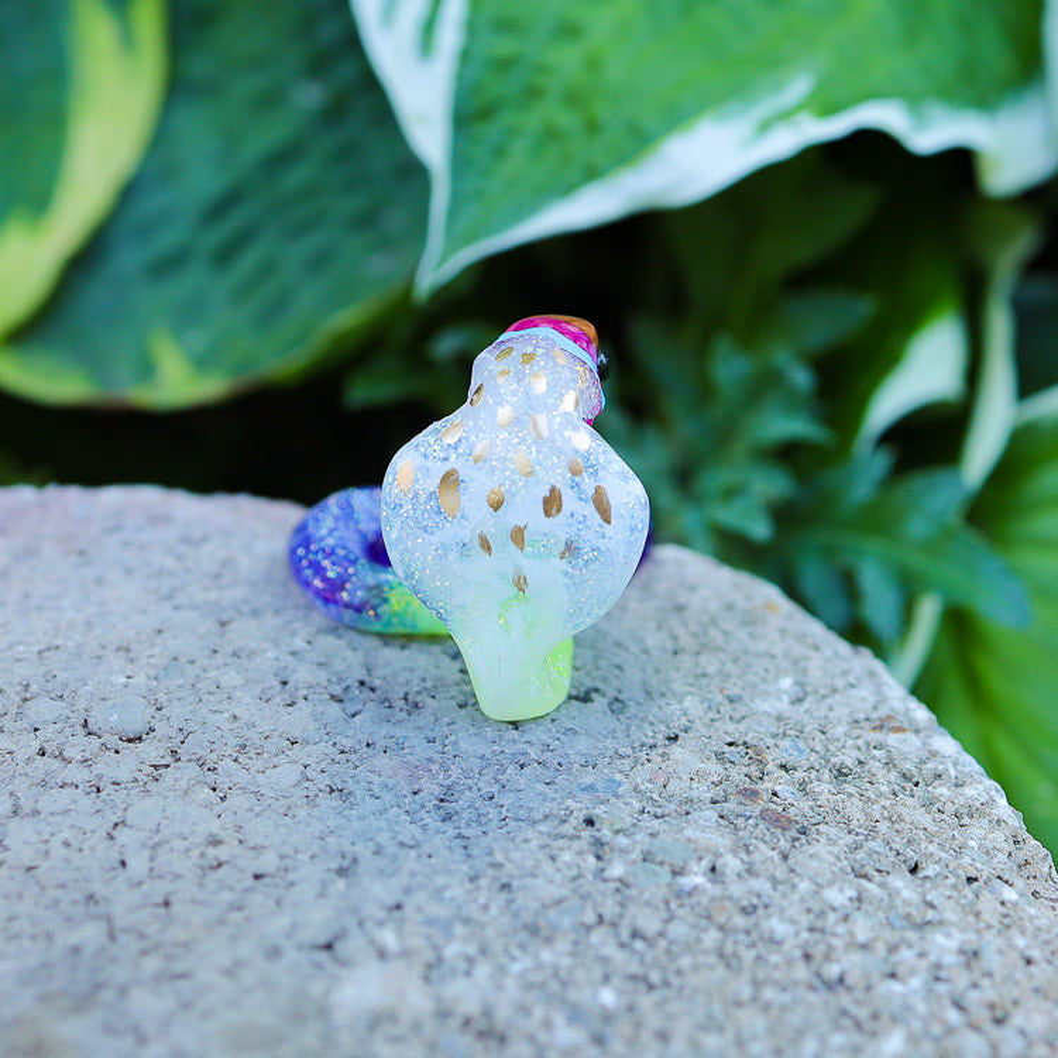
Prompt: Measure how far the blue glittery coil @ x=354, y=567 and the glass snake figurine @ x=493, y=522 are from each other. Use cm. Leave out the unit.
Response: 2.6

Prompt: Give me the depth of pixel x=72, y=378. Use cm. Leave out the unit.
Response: 23.8

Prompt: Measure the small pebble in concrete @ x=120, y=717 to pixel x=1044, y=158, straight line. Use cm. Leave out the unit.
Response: 13.1

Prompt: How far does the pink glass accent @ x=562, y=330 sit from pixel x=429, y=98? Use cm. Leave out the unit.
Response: 5.3

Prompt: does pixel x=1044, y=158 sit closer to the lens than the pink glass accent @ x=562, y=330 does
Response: No

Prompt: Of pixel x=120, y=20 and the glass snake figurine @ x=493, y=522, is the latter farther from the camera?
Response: No

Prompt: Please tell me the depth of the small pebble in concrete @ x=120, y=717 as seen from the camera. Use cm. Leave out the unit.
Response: 16.0

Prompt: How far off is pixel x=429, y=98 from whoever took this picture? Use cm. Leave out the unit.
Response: 20.1

